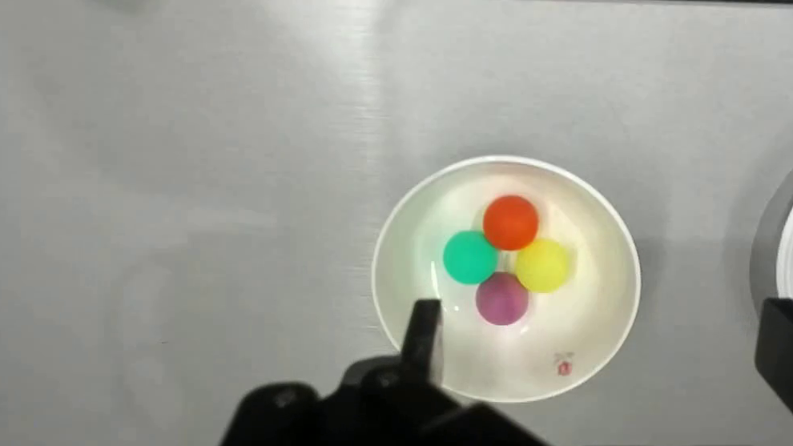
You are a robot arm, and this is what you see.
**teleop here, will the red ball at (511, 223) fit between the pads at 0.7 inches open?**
no

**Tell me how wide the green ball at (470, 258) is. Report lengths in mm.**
37 millimeters

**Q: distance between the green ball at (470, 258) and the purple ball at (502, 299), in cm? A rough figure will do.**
4 centimeters

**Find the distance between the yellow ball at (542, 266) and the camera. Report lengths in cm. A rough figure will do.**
41 centimeters

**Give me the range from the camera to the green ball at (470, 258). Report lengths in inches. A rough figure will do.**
16 inches

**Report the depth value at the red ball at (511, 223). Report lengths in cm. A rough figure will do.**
40 centimeters

